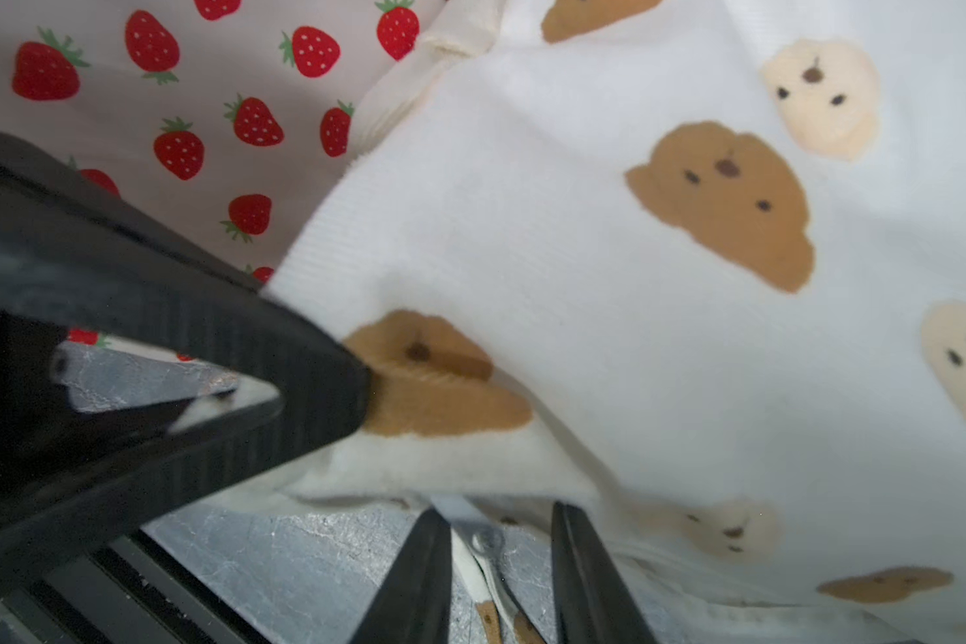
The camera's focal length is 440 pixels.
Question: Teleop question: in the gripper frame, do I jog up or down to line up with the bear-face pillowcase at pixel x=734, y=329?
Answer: up

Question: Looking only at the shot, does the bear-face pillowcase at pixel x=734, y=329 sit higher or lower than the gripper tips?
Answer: higher

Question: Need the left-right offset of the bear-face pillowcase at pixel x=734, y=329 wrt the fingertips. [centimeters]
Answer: right 4.7

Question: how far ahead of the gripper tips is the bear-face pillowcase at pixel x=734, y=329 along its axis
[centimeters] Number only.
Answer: 1.4

